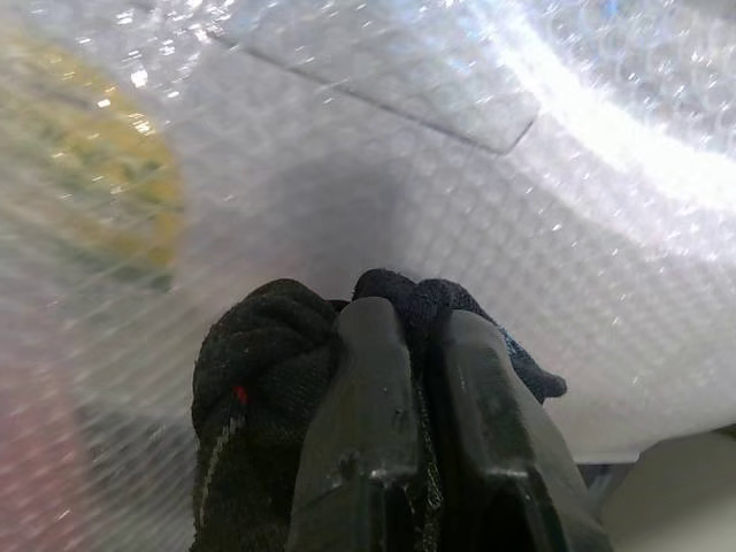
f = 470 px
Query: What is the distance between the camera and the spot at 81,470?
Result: around 19cm
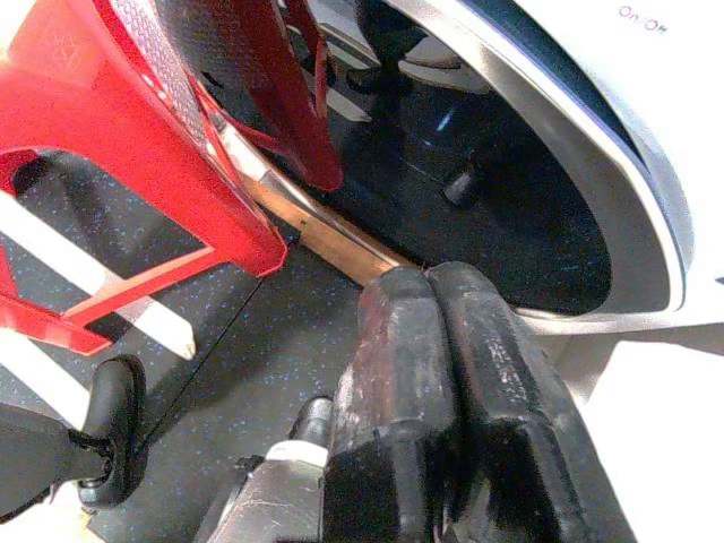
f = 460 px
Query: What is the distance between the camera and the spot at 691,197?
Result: around 20cm
